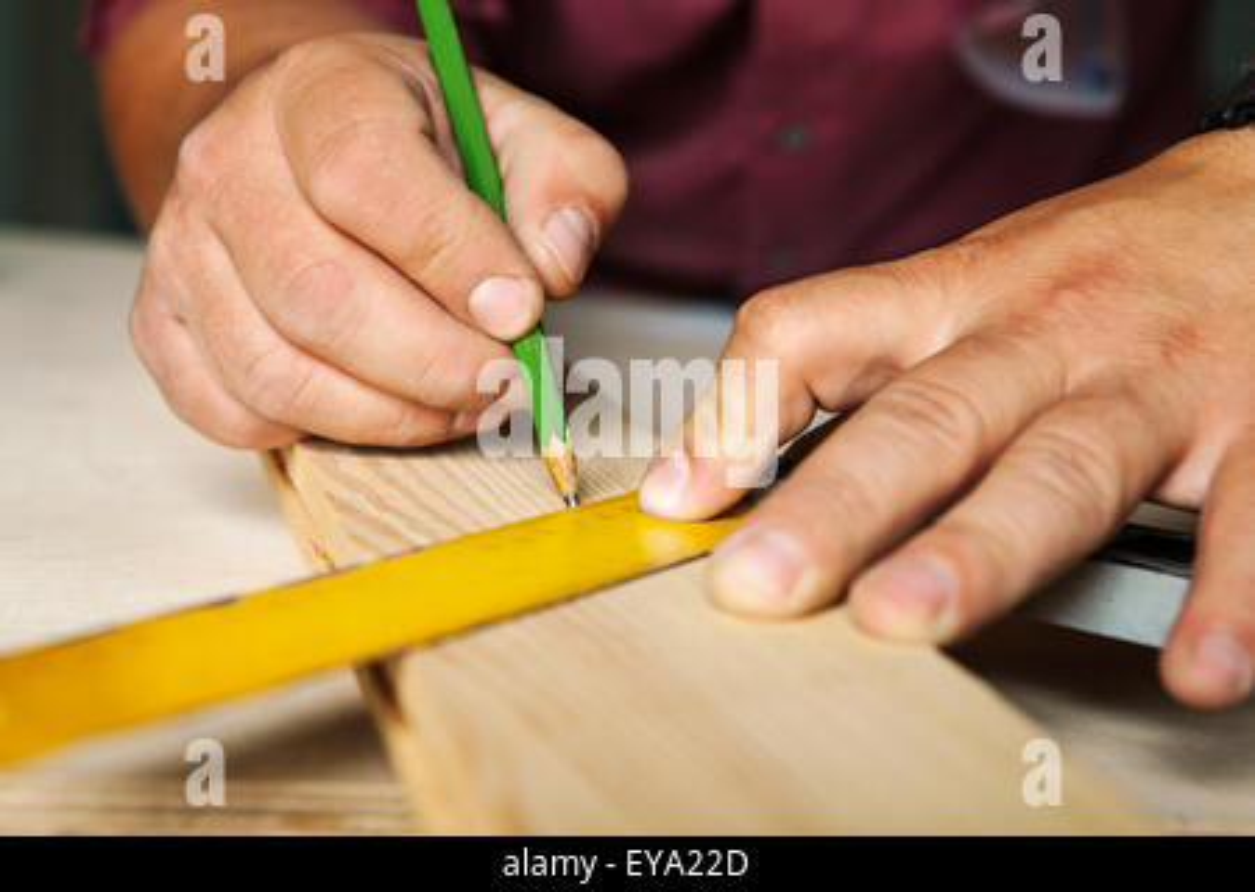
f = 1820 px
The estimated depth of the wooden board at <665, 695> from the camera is 300 millimeters.
